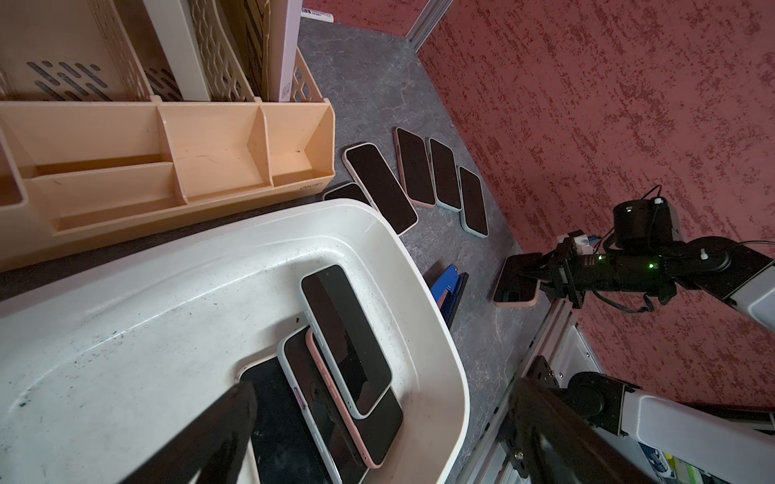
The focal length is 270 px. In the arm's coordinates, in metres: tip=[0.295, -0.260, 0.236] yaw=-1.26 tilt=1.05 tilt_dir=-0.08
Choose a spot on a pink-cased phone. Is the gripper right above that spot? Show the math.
Pink-cased phone: pixel (311, 335)
Going straight down, the gripper lands at: (255, 388)
Error right in the image ≈ 0.037 m
Error up in the image ≈ 0.045 m
Image right, in the arm's axes = (cos(yaw), sin(yaw)) = (cos(-1.26), sin(-1.26)) = (0.306, -0.952)
Image up, in the arm's axes = (-sin(yaw), cos(yaw)) = (0.952, 0.306)
Move = error right * image right + error up * image up = 0.037 * (0.306, -0.952) + 0.045 * (0.952, 0.306) = (0.054, -0.021) m
Target = tip + move = (0.295, -0.260) + (0.054, -0.021) = (0.349, -0.281) m
Distance to move = sqrt(0.054^2 + (-0.021)^2) = 0.058 m
Lined up (within 0.02 m)? 0.058 >= 0.02, so no
